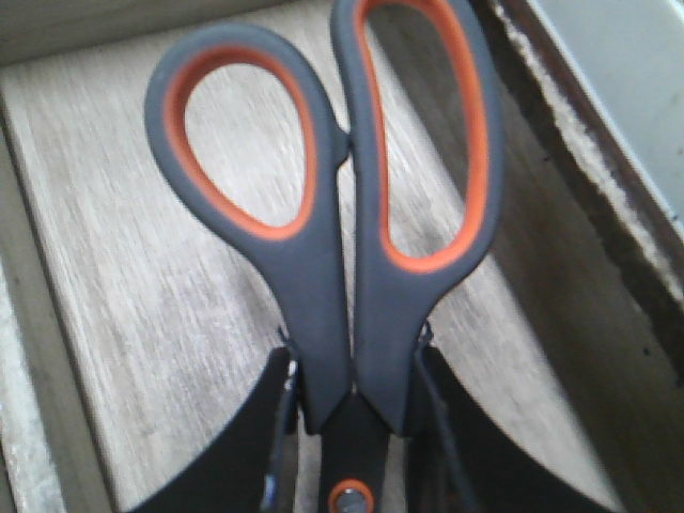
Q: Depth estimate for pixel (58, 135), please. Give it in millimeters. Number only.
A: 193
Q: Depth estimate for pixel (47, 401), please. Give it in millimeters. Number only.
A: 135
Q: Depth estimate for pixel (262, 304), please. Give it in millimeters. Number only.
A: 178
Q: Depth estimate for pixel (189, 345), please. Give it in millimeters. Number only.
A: 171
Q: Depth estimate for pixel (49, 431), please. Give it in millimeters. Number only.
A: 129
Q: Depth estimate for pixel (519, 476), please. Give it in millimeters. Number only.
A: 67
